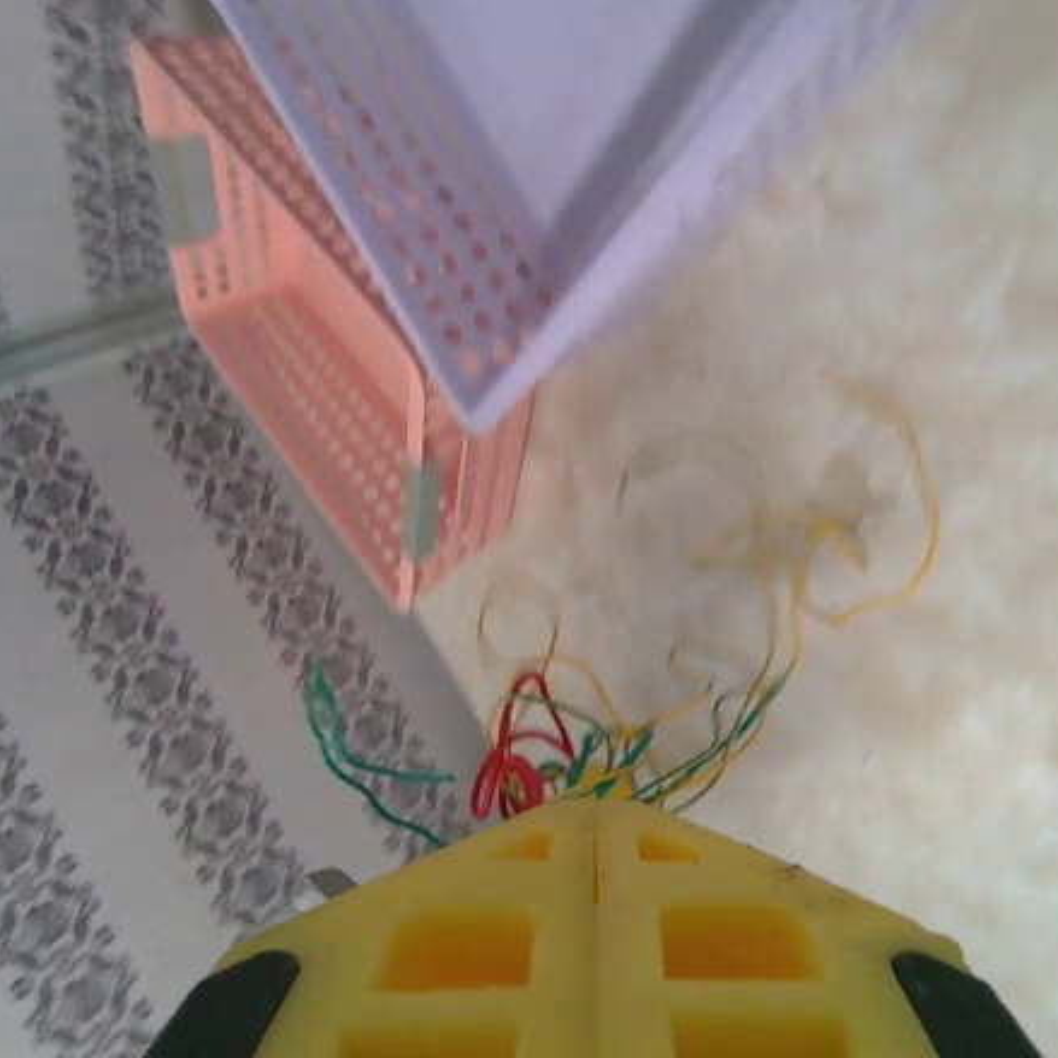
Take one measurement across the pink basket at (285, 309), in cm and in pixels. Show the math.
Physical span ≈ 31.9 cm
Opposite edges: (142, 113), (490, 539)
Span in pixels = √((490 − 142)² + (539 − 113)²) = 550 px
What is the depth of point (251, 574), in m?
0.824
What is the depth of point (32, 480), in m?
0.781
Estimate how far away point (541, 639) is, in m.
0.619
